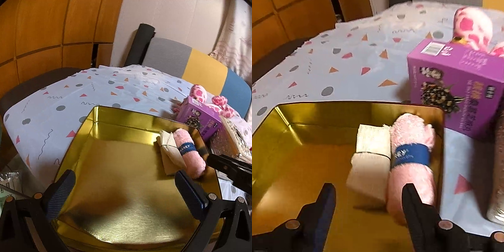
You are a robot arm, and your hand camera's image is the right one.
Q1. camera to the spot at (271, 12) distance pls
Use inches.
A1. Roughly 28.8 in.

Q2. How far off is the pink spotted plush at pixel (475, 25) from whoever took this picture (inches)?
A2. Roughly 9.5 in.

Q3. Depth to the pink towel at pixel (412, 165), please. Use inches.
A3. Roughly 7.4 in.

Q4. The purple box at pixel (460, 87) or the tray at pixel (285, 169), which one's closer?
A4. The purple box.

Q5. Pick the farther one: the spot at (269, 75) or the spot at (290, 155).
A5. The spot at (269, 75).

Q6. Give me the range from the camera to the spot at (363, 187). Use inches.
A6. Roughly 7.5 in.

